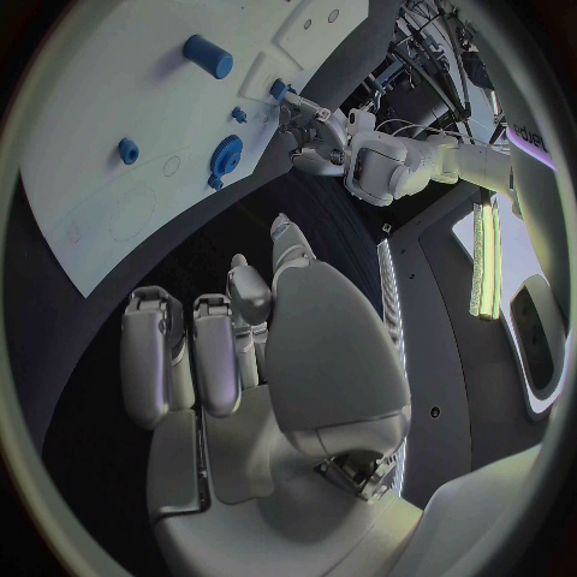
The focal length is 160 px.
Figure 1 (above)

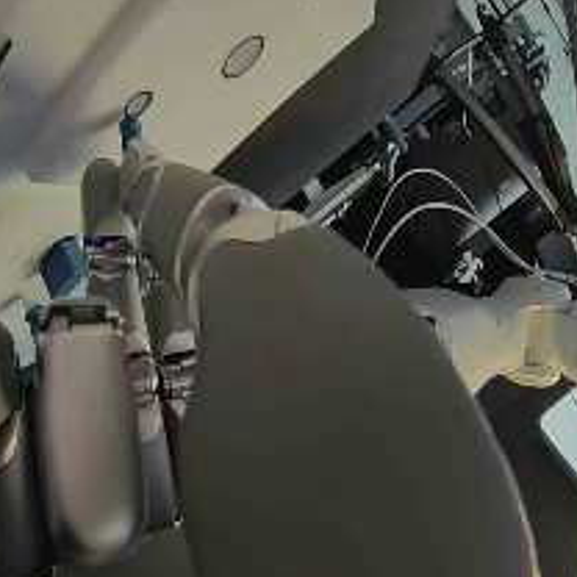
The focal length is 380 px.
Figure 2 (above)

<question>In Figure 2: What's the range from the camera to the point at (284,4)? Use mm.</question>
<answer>Roughly 149 mm.</answer>
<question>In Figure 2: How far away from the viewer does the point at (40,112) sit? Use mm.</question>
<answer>Roughly 97 mm.</answer>
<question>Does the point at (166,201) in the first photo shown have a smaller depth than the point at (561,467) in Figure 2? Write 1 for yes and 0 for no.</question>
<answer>1</answer>
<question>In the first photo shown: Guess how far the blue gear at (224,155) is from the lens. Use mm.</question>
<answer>Roughly 208 mm.</answer>
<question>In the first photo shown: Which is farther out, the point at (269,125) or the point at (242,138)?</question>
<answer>The point at (269,125).</answer>
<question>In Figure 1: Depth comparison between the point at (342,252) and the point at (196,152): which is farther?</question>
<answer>The point at (342,252).</answer>
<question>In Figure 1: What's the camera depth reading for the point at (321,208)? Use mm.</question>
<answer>Roughly 1534 mm.</answer>
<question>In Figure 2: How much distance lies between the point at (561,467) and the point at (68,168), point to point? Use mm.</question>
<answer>Roughly 2696 mm.</answer>
